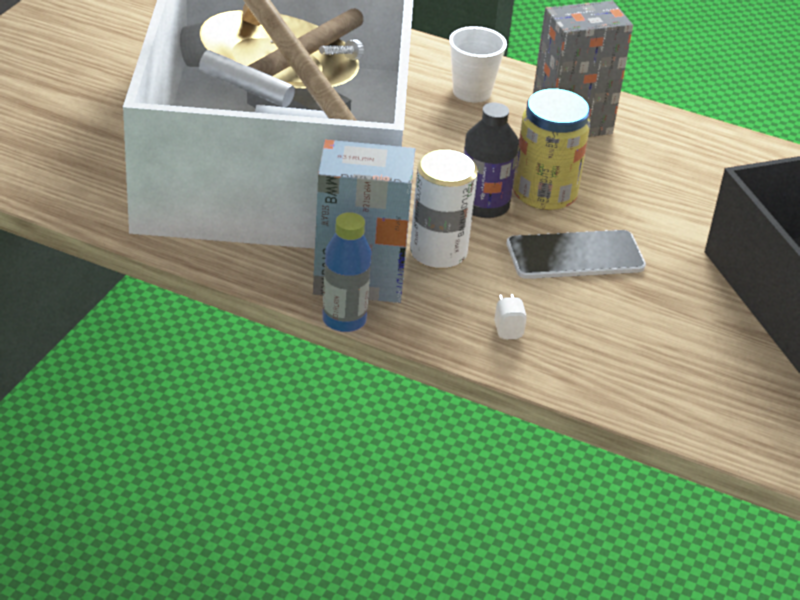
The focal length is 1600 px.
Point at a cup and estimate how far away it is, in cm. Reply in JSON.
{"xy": [475, 62], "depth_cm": 202.8}
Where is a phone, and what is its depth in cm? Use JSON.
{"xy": [575, 254], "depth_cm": 182.9}
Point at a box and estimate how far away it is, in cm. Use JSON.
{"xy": [372, 197], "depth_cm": 166.5}
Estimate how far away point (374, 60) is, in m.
2.108
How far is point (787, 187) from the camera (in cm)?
183.2
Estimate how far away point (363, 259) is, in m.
1.657
